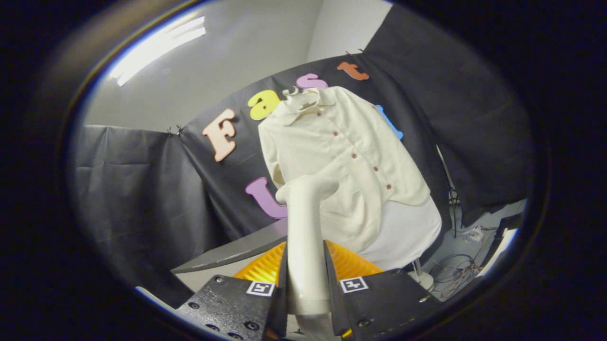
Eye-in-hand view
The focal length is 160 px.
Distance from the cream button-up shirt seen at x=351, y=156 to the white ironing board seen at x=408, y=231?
About 32.9 centimetres apart.
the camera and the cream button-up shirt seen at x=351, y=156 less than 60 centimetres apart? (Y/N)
Y
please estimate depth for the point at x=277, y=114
I'd estimate 49.0 centimetres.
